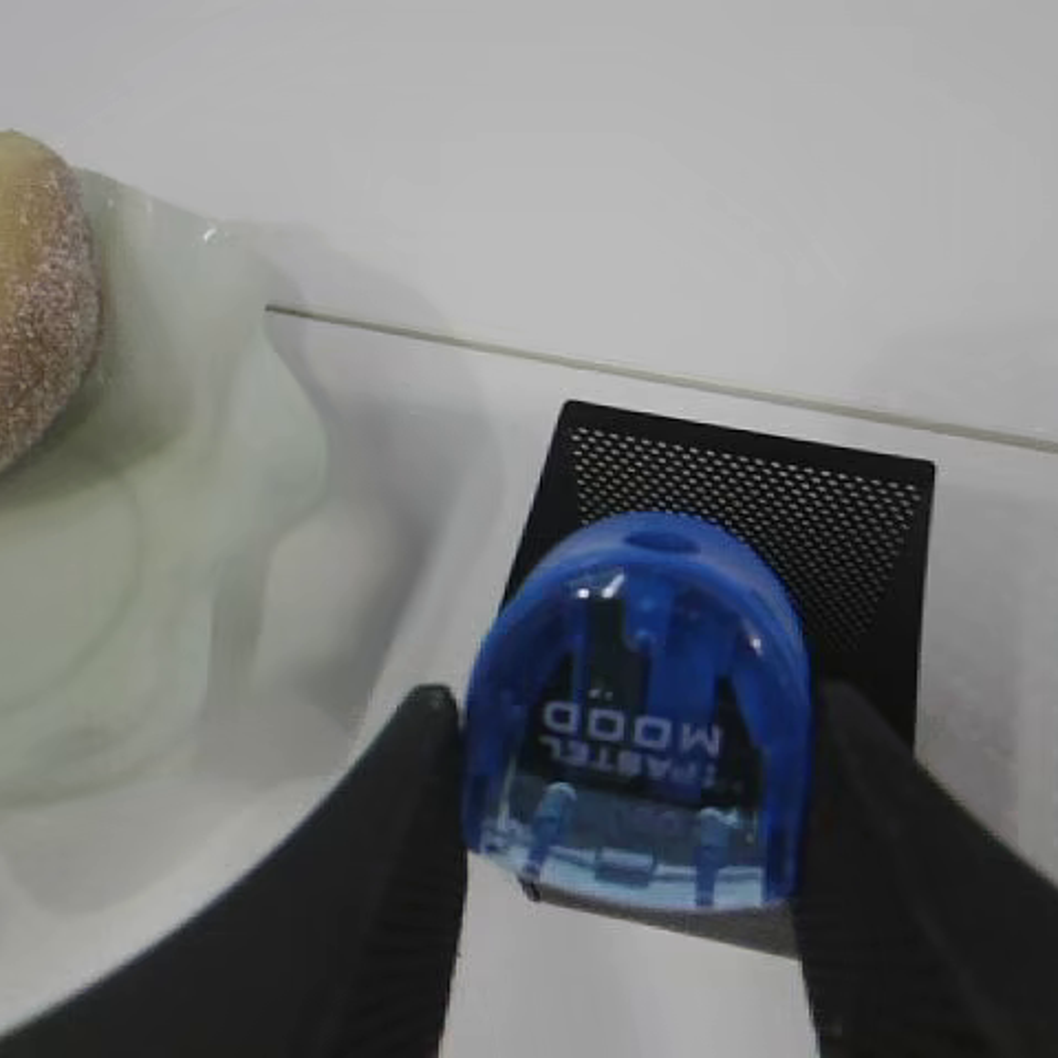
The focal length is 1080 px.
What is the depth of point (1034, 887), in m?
0.08
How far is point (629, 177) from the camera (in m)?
0.40
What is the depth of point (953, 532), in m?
0.31
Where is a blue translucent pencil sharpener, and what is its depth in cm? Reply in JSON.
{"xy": [638, 704], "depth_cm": 10.9}
